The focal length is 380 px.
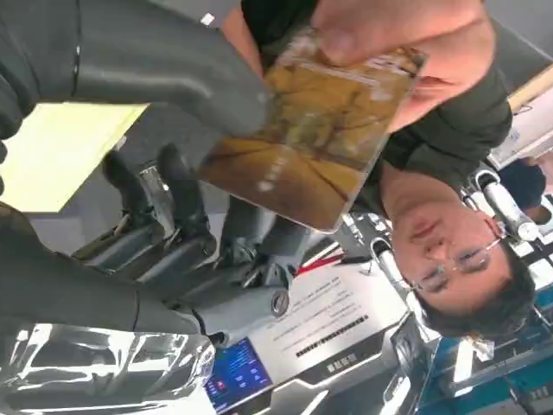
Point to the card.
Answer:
(307, 130)

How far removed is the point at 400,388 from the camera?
4335 mm

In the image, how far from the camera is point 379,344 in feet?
21.28

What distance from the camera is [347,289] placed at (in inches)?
270.58

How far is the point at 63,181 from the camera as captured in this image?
0.64 m

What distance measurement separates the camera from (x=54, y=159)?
584 millimetres

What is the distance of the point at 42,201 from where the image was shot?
0.66 metres

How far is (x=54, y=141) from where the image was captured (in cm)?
55.1
